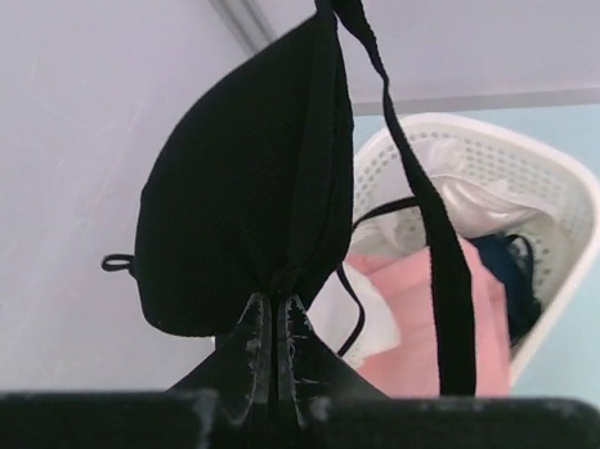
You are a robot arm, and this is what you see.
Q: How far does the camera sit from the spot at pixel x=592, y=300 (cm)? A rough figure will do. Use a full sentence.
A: The spot at pixel x=592, y=300 lies at roughly 45 centimetres from the camera.
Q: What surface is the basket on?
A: It sits on a plain light blue surface beside a pale wall or panel.
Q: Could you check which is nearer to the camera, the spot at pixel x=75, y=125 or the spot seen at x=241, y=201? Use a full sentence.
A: When the spot at pixel x=75, y=125 and the spot seen at x=241, y=201 are compared by distance to the camera, the closer is the spot seen at x=241, y=201.
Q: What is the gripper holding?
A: It is holding a black fabric item with straps.
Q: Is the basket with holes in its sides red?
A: No, it's white.
